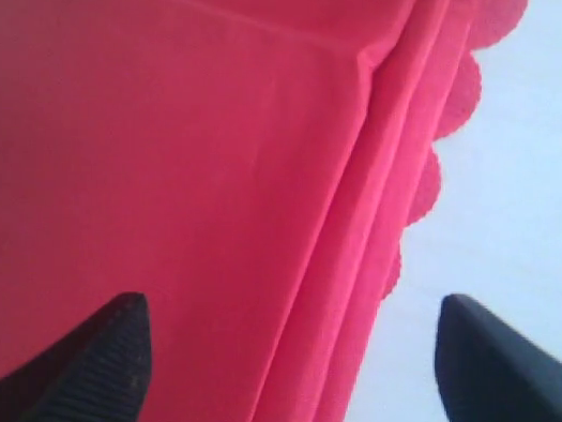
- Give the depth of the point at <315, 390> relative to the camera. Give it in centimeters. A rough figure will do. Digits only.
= 22
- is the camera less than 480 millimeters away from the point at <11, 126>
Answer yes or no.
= Yes.
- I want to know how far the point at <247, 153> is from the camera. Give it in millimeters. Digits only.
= 212
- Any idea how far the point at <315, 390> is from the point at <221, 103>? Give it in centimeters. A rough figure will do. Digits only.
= 12
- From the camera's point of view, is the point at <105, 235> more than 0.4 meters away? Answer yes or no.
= No.
